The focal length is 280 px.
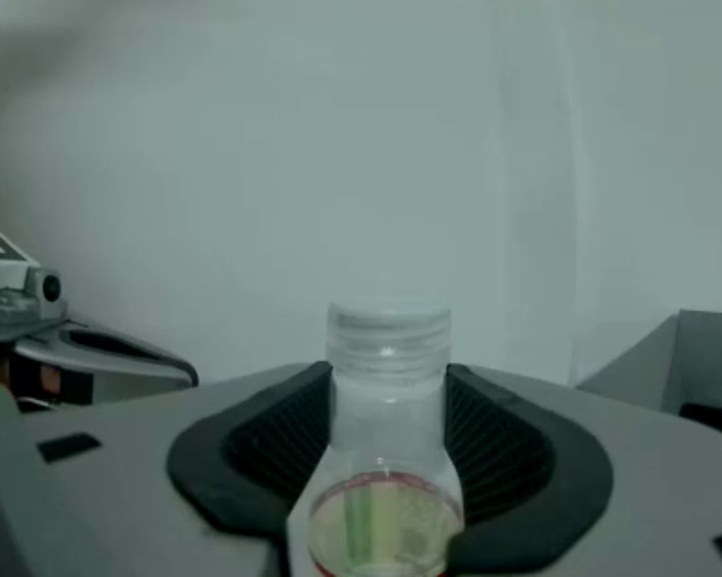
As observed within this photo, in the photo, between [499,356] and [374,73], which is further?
[499,356]

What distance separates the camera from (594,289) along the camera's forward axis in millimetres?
422

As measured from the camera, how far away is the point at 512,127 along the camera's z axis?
1.477ft

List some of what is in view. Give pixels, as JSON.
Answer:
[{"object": "bottle", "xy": [384, 531]}]

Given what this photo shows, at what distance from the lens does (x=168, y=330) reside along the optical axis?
27.5 cm

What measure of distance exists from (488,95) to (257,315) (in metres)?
0.575

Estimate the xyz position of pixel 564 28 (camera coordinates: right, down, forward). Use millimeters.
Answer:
(406, -507, 322)

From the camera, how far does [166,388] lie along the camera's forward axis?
0.145 metres

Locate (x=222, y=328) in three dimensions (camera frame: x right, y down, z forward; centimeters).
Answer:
(-15.3, 4.7, 30.3)

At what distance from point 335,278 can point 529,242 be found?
377mm

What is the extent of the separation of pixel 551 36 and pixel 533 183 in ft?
1.036

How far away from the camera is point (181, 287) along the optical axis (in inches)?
10.82

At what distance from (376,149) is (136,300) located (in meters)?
0.341

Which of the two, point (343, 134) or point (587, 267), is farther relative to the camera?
point (587, 267)

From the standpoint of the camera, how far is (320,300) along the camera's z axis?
1.167 ft

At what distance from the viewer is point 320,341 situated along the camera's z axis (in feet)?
1.198

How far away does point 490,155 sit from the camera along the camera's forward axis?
1.539 ft
